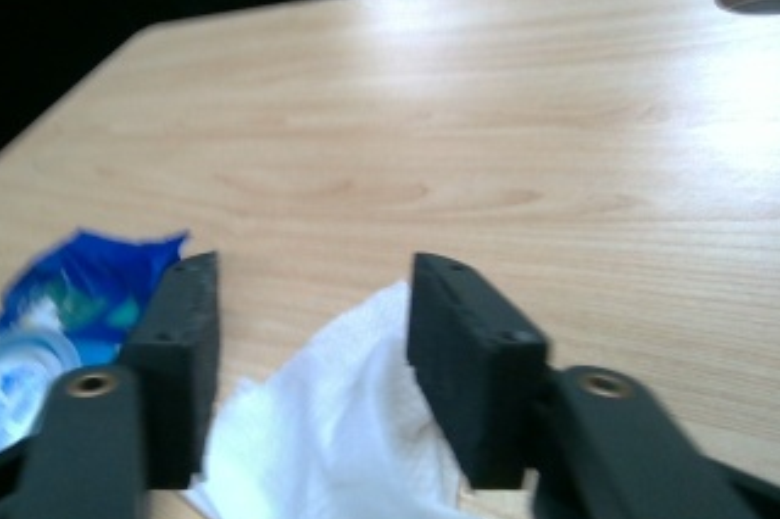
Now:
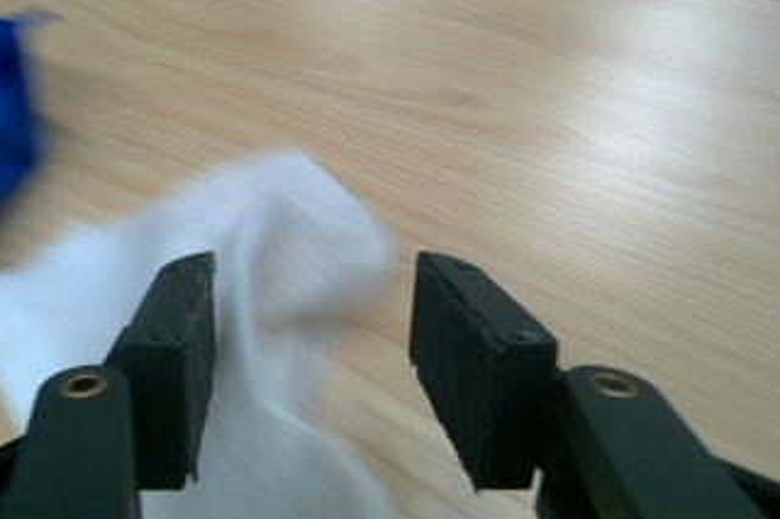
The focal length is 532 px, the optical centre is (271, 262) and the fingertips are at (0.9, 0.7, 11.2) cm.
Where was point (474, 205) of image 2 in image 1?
[555, 290]
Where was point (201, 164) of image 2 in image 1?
[324, 310]
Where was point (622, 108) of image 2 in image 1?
[674, 163]
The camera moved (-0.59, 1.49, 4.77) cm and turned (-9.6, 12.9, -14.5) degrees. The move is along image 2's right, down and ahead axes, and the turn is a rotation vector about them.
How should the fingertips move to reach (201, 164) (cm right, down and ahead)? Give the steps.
In image 1: (324, 310)
Lens distortion: small
Corrected for the turn = (324, 310) rotated by (9.6, -12.9, 14.5) degrees = (202, 218)
Shift in y = 218 - 164 = 54 px
Pixels from centre = 218 - 262 = -44 px
Depth = (focal length × move down - pixels from centre × move ahead) / shift = (532 × 1.49 - (-44) × 4.77) / 54 = (792.68 - (-209.88)) / 54 = 1002.56 / 54 = 18.6 cm
Right of the camera = (x - centre x) × depth / focal length = (201 - 271) × 18.6 / 532 = -2.4 cm
Down from the camera = (y - centre y) × depth / focal length = (164 - 262) × 18.6 / 532 = -3.4 cm
From the fingertips = (right, down, depth) - fingertips = (-2.4, -3.4, 18.6) - (0.9, 0.7, 11.2) = (-3.3, -4.1, 7.4) cm
Would the fingertips close on that exact spot? no
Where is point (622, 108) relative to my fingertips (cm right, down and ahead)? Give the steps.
In image 1: (674, 163)
Lens distortion: small
Corrected for the turn = (674, 163) rotated by (9.6, -12.9, 14.5) degrees = (540, 169)
Shift in x = 540 - 622 = -82 px
Pixels from centre = 540 - 271 = 269 px
Depth = (focal length × move right - pixels from centre × move ahead) / shift = (532 × (-0.59) - 269 × 4.77) / (-82) = (-313.88 - 1283.13) / (-82) = -1597.01 / (-82) = 19.5 cm
Right of the camera ≈ 13.1 cm
Down from the camera ≈ -5.7 cm
From the fingertips = (right, down, depth) - fingertips = (13.1, -5.7, 19.5) - (0.9, 0.7, 11.2) = (12.2, -6.4, 8.3) cm
Would the fingertips close on that exact spot? no
